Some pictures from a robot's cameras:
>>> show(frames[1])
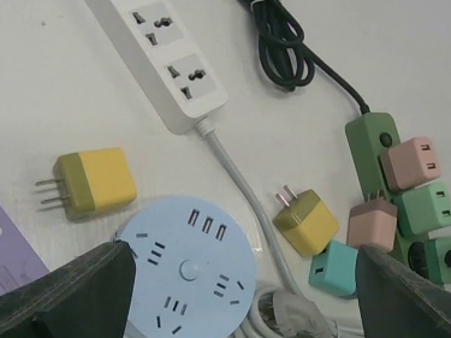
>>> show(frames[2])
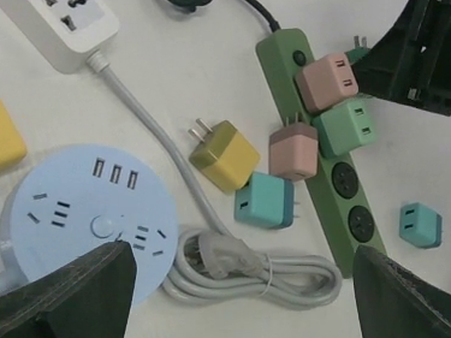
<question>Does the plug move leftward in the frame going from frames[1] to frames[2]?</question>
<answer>yes</answer>
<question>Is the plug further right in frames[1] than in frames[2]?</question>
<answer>yes</answer>
